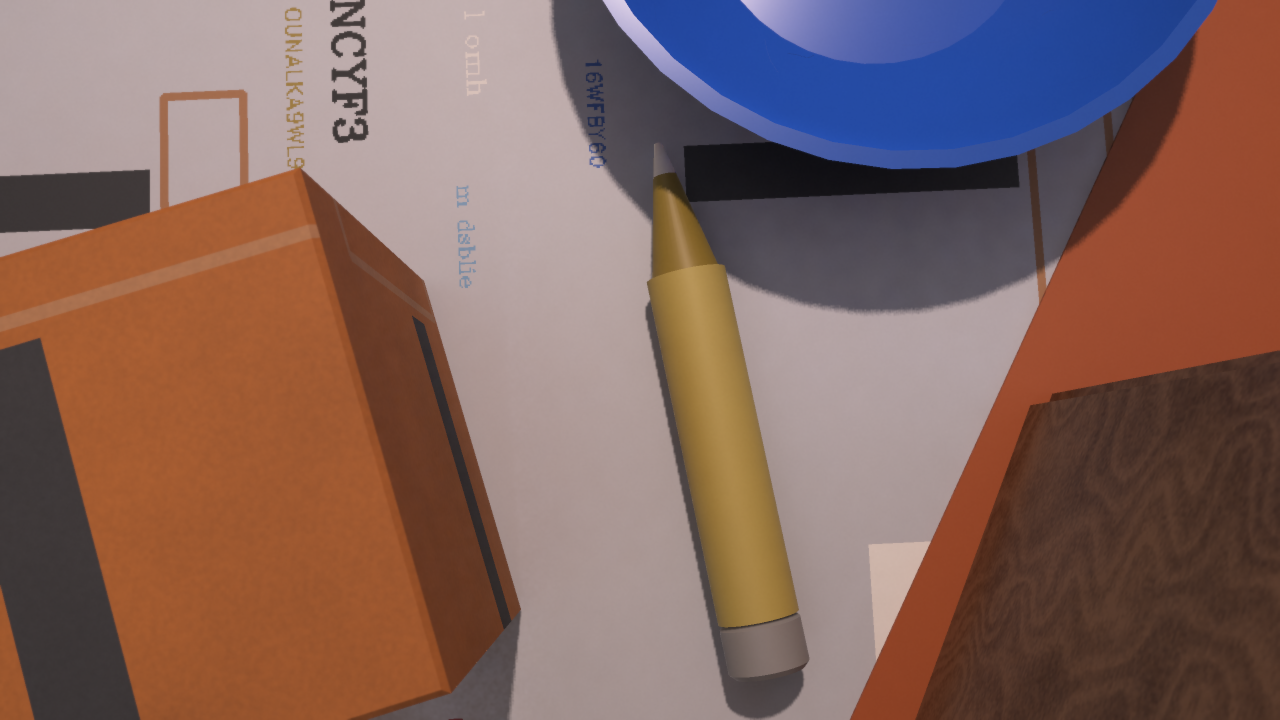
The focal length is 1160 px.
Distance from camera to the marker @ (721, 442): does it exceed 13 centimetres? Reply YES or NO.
YES
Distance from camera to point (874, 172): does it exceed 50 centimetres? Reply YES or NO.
NO
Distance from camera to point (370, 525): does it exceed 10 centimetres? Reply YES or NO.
YES
